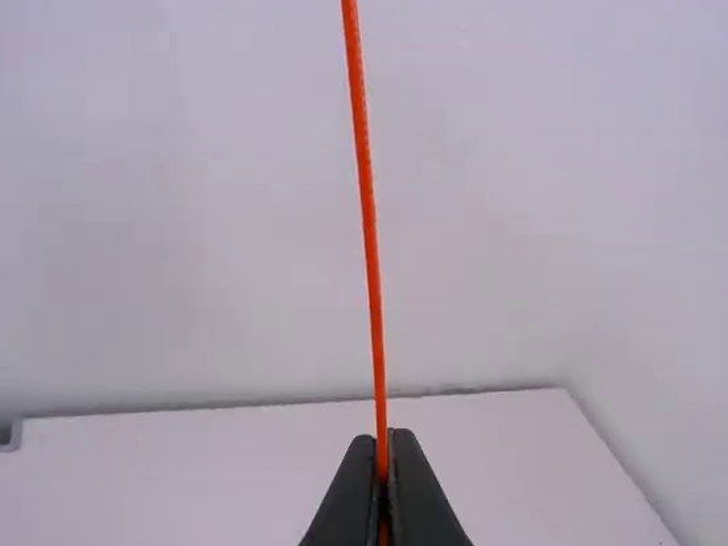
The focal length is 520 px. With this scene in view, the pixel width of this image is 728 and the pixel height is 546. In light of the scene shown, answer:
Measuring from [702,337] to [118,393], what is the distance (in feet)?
2.431

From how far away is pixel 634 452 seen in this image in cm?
77.6

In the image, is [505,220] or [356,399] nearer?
[505,220]

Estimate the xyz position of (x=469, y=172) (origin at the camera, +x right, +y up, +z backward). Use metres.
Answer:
(0.101, 0.096, -0.493)

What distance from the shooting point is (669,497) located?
72.7cm

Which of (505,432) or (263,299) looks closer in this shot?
(263,299)

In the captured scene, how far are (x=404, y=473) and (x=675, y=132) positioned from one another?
2.056 feet

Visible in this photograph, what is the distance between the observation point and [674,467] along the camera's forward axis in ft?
2.379

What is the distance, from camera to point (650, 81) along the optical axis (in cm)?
49.8

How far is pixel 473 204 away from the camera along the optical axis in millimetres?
523

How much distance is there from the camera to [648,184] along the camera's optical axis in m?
0.608

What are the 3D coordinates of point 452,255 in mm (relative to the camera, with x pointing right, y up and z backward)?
(97, 19, -565)

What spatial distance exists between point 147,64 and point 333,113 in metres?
0.135

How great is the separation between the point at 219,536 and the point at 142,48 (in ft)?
1.313

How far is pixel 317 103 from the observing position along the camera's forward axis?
0.392 m

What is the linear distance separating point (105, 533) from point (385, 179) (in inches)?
14.87

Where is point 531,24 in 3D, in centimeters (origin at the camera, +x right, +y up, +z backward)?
(13.6, 20.1, -41.1)

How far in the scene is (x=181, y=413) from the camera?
0.544m

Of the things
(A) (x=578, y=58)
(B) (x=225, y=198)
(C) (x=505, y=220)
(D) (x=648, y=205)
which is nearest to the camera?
(B) (x=225, y=198)

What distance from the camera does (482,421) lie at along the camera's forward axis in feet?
2.389

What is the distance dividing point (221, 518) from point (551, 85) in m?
0.495

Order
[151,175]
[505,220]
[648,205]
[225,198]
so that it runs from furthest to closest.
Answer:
[648,205] > [505,220] > [225,198] > [151,175]

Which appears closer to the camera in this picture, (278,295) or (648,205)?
(278,295)
